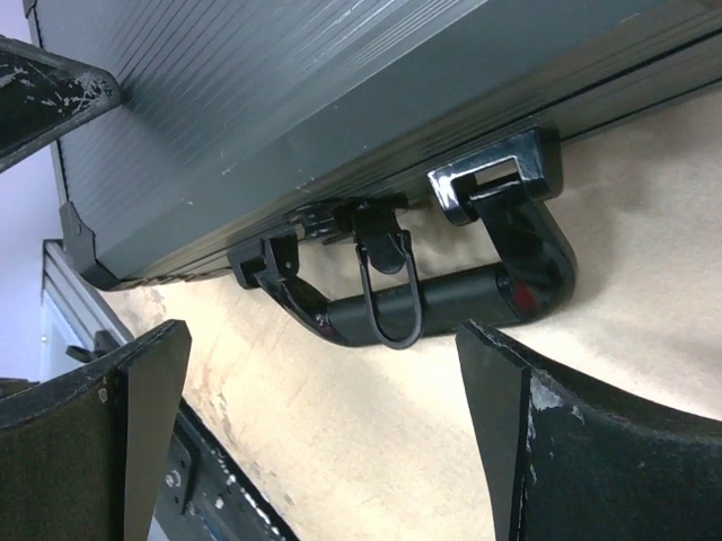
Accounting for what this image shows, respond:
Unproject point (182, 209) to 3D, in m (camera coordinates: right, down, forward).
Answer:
(-0.064, -0.022, 0.173)

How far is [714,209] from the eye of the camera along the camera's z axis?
0.500 feet

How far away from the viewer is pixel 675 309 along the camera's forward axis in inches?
6.34

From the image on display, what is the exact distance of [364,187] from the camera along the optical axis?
16.1 centimetres

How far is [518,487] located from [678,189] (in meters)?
0.109

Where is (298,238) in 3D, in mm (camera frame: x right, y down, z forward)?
(-29, -15, 224)

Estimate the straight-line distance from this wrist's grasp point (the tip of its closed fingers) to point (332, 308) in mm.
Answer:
83

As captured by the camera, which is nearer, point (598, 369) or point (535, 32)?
point (535, 32)

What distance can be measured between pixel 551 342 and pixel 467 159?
3.23 inches

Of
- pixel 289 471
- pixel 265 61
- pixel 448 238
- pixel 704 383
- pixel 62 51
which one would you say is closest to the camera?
pixel 265 61

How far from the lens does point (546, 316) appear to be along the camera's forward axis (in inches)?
6.97

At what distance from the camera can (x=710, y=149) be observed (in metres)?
0.152

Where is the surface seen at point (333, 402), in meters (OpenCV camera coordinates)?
(-0.016, 0.074, 0.272)

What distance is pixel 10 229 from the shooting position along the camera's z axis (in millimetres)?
558

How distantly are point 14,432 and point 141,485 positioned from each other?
52 mm

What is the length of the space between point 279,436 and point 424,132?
24.6 centimetres

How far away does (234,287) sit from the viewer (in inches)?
12.86

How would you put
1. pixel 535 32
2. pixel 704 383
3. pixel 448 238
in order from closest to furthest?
pixel 535 32 → pixel 704 383 → pixel 448 238

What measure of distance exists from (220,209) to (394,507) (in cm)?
17.8

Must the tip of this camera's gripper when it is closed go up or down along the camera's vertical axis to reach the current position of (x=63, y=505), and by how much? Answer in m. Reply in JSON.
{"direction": "down", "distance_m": 0.020}

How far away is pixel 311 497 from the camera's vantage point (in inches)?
11.51

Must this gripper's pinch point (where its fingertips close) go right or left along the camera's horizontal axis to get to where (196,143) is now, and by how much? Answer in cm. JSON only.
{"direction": "left", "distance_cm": 4.3}

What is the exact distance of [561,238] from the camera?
0.157 meters

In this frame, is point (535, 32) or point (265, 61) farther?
point (265, 61)

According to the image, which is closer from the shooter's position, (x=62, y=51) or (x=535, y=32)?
(x=535, y=32)

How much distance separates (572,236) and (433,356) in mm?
80

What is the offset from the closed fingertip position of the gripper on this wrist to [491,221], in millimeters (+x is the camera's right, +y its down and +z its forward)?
(52, -33, 8)
